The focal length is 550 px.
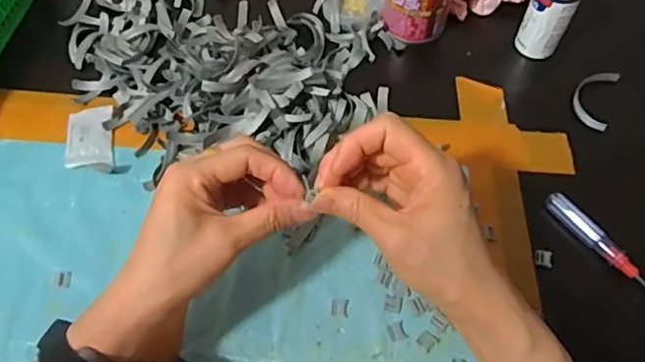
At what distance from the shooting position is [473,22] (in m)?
0.582

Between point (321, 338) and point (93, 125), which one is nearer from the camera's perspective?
point (321, 338)

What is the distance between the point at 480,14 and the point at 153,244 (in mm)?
422

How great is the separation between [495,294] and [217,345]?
201 mm

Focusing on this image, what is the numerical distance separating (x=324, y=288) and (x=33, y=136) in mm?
301

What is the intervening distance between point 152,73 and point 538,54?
14.86 inches

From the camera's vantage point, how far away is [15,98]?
20.40 inches

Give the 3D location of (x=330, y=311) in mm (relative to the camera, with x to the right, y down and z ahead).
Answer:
(5, 96, 420)

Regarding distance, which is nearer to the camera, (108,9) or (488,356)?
(488,356)

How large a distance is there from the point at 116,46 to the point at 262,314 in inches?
12.23

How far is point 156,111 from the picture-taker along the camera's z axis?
495 mm

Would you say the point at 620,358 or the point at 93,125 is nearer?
the point at 620,358

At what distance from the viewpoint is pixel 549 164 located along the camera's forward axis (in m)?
0.481

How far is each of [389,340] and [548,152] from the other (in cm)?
21.7

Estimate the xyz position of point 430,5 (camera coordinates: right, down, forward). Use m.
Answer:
(0.102, -0.166, 0.514)

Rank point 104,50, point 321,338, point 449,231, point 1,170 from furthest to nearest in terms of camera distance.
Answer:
point 104,50
point 1,170
point 321,338
point 449,231

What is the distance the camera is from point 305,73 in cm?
47.4

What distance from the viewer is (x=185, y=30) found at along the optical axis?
559 mm

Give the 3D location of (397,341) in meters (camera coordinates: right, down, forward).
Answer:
(0.053, 0.115, 0.409)

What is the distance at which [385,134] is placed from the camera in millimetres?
316

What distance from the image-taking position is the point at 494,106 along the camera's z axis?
514 millimetres

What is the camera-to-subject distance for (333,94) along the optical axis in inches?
19.88

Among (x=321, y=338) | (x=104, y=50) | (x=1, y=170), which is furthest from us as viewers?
(x=104, y=50)
